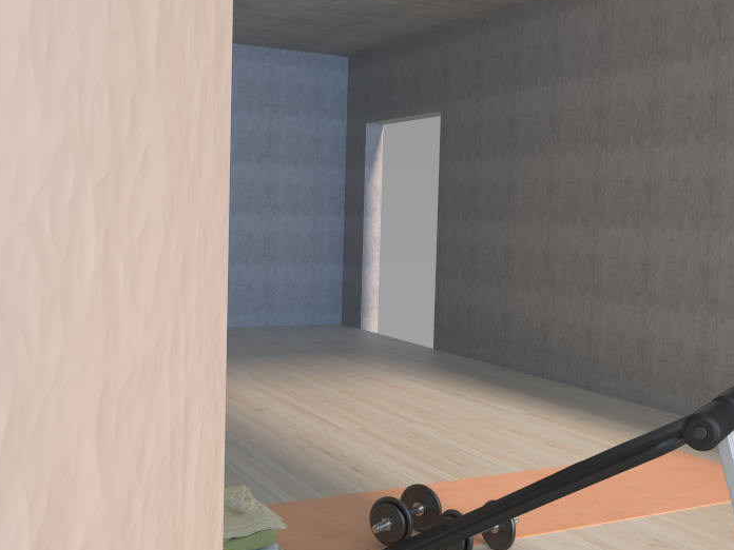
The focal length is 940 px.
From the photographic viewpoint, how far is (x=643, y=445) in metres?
2.08

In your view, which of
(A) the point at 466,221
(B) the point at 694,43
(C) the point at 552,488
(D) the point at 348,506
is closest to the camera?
(C) the point at 552,488

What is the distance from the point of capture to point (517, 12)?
7.01 metres

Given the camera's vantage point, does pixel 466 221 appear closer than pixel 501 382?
No

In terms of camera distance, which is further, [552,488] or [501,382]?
[501,382]

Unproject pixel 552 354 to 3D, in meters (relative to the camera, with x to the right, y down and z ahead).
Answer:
(1.33, 0.57, 6.65)

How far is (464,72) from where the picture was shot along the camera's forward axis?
767 cm

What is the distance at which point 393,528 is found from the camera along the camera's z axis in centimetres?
319

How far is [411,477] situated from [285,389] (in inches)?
83.9

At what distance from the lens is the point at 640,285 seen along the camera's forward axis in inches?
230

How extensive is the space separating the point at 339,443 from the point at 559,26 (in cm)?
353

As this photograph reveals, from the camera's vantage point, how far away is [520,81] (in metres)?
6.98

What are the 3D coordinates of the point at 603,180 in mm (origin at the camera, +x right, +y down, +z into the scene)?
(1572, -627, 6150)

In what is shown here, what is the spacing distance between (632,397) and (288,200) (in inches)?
181

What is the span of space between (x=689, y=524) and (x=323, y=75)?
6.91m

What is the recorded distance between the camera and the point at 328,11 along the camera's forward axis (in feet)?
24.6

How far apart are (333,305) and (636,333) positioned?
14.4 feet

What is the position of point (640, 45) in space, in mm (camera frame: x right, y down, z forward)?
(1728, -1448, 5833)

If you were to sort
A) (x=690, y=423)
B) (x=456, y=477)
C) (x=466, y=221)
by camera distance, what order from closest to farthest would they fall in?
1. (x=690, y=423)
2. (x=456, y=477)
3. (x=466, y=221)

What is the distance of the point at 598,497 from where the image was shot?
3853 mm

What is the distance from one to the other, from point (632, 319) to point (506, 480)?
7.28 feet

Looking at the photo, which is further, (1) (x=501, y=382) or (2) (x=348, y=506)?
(1) (x=501, y=382)

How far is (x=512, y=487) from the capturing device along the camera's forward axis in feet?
13.1
